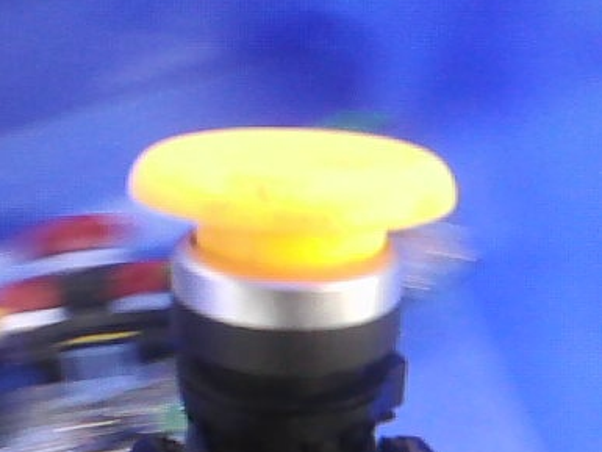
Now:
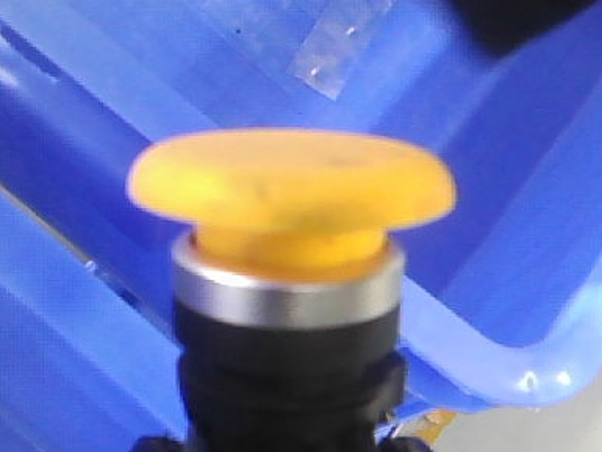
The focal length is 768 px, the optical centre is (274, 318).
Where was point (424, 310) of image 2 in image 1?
out of view
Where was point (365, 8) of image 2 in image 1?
out of view
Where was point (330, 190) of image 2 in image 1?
moved
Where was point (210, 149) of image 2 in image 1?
moved
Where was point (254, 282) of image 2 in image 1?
moved
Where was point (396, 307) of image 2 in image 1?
moved
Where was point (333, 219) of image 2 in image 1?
moved
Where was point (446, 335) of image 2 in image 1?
out of view
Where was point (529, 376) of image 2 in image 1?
out of view
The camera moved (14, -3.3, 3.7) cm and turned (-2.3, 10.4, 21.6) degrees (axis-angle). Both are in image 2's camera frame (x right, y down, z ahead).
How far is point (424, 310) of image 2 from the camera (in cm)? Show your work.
In image 1: out of view, so can't triangulate
Depth by eye ≈ 19.6 cm
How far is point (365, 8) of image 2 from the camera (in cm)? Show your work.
In image 1: out of view, so can't triangulate
Depth by eye ≈ 45.6 cm
